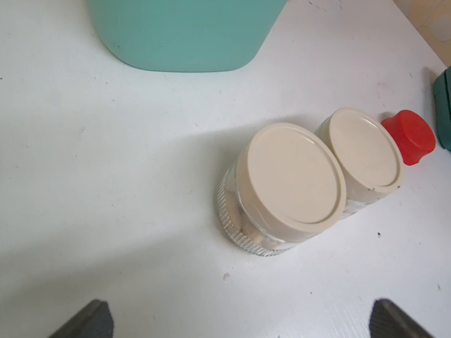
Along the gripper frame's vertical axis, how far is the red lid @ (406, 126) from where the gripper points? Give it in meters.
Go 0.030 meters down.
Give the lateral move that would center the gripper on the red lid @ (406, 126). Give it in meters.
Close to 0.219 meters right.
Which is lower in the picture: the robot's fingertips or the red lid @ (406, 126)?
The robot's fingertips are lower in the picture.
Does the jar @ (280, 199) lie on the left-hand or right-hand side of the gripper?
It's right for the jar @ (280, 199).
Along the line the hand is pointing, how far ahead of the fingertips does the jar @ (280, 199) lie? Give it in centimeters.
About 8.0 centimeters.
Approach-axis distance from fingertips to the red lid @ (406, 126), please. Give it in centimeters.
Around 27.0 centimeters to go.
